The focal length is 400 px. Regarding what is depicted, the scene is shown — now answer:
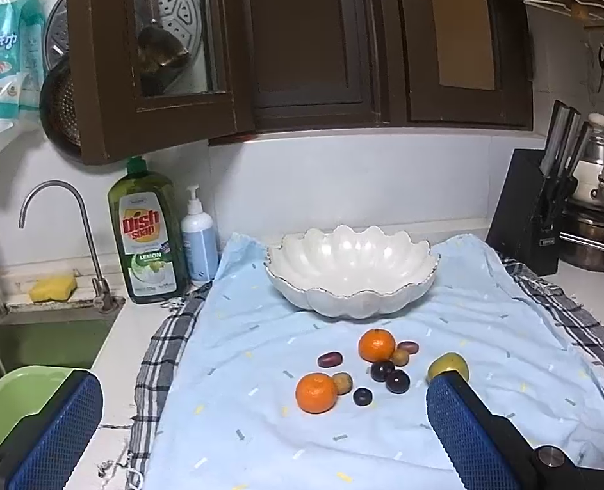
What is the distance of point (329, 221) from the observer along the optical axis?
775mm

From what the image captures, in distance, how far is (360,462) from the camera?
1.059 ft

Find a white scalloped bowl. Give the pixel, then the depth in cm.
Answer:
[351, 274], 70.3 cm

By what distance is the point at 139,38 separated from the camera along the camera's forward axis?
0.516 m

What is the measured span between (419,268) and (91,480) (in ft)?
1.848

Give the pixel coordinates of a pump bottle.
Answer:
(198,239)

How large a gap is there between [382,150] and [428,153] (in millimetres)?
103

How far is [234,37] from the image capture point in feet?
2.014

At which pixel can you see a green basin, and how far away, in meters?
[20, 402], 0.592 meters

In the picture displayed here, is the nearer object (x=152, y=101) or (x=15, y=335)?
(x=152, y=101)

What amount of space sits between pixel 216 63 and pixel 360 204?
38.1cm

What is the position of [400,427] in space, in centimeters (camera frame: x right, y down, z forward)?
(10.5, 18.5, 36.5)

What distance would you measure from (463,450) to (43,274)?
857mm

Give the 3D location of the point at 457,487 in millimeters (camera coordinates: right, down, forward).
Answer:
(142, 210, 279)

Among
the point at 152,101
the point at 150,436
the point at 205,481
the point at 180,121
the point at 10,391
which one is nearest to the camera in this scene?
the point at 205,481

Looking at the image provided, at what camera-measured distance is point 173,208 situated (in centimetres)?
63.0

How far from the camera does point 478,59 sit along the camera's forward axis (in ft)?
2.534

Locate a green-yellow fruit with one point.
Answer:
[446, 364]

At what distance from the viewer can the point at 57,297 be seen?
2.184 feet

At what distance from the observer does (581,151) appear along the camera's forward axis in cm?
55.8

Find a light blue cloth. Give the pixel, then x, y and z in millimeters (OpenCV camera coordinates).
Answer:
[333,453], at (33, 197, 337)

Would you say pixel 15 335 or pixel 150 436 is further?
pixel 15 335
